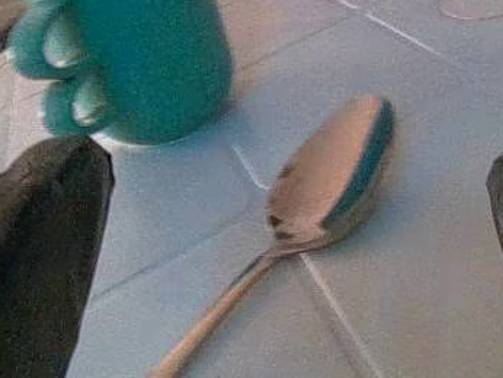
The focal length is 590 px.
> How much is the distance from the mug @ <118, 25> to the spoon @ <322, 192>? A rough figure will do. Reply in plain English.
In the real scene, the mug @ <118, 25> and the spoon @ <322, 192> are separated by 4 inches, point to point.
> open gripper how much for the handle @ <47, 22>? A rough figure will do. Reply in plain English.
Measured across, the handle @ <47, 22> comes to 1 inch.
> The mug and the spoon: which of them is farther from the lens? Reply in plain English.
Checking the mug against the spoon, the farther from the camera turns out to be the mug.
